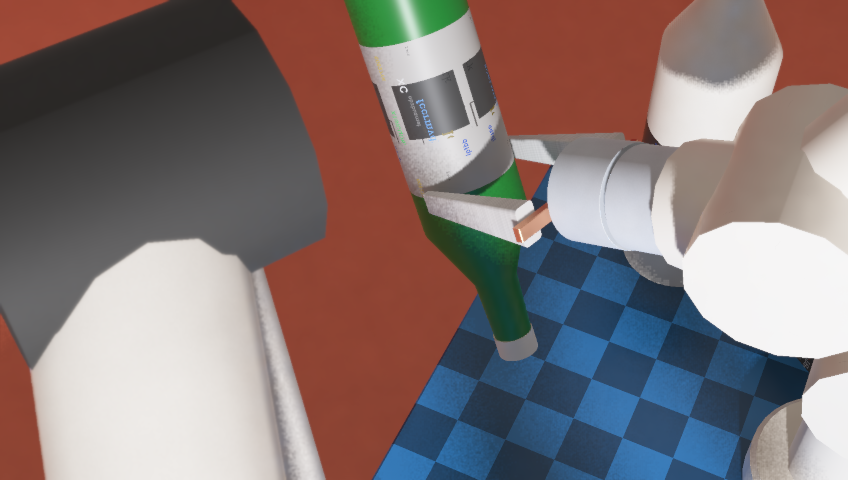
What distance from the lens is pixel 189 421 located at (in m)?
0.292

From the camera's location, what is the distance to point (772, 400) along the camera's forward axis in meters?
0.938

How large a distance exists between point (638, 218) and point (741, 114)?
241 millimetres

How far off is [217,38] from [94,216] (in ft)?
0.189

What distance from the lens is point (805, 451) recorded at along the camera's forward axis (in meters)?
0.825

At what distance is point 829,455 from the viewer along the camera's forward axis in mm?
798

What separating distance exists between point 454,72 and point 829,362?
0.967ft

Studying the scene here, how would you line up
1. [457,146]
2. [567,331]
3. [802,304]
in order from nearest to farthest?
[802,304] < [457,146] < [567,331]

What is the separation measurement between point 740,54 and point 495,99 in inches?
7.26

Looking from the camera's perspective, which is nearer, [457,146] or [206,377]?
[206,377]

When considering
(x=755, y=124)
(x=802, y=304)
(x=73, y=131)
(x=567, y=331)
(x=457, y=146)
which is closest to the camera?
(x=73, y=131)

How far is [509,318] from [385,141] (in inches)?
57.91

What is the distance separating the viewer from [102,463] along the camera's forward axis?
28.9 cm

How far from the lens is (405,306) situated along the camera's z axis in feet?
6.667

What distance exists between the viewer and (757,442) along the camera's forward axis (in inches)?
34.42

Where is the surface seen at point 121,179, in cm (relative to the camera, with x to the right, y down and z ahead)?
(-7.5, -1.5, 29.2)

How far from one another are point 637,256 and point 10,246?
782mm

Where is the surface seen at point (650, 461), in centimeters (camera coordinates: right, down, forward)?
(17.5, 17.1, 90.3)

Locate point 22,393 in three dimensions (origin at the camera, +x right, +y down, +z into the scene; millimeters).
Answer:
(-659, 252, 1922)

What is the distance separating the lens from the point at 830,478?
811 millimetres

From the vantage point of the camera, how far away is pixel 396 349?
197.4cm

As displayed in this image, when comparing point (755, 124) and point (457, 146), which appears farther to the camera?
point (457, 146)

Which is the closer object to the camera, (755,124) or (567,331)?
(755,124)
